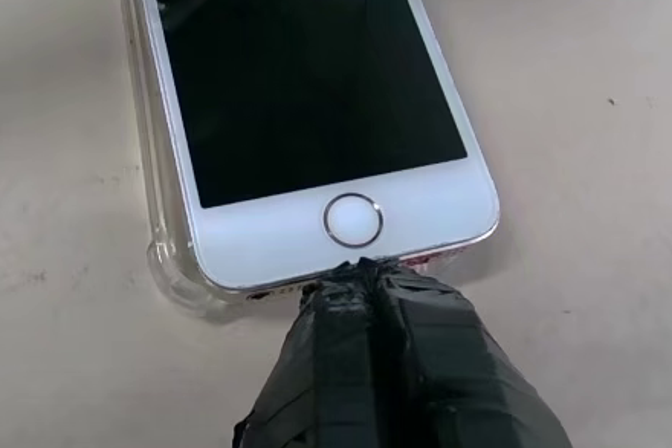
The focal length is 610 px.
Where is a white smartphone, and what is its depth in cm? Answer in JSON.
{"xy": [271, 178], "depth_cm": 10.6}
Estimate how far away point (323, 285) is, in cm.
8.8
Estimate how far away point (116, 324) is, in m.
0.10
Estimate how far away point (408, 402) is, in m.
0.07
